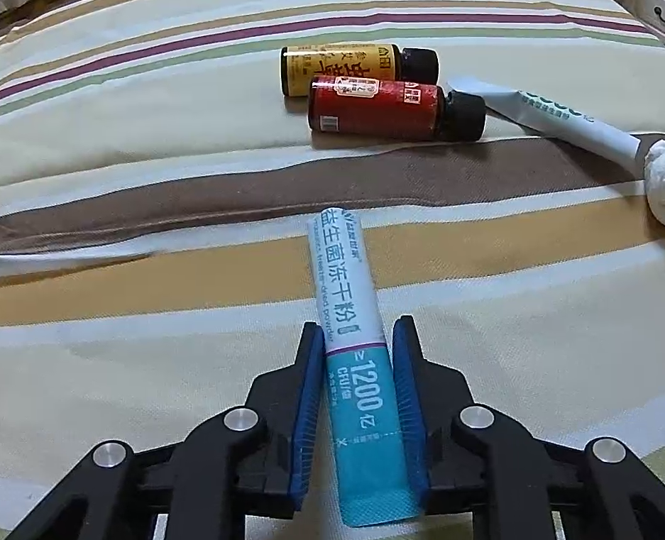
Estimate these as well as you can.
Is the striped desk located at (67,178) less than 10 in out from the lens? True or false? true
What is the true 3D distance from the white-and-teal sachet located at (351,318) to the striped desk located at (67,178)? approximately 14.5 cm
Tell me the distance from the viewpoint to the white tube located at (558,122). approximately 16.3 cm
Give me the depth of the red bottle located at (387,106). approximately 15.9 cm
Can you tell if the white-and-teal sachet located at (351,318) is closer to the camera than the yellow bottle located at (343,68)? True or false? true
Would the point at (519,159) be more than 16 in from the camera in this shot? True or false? false
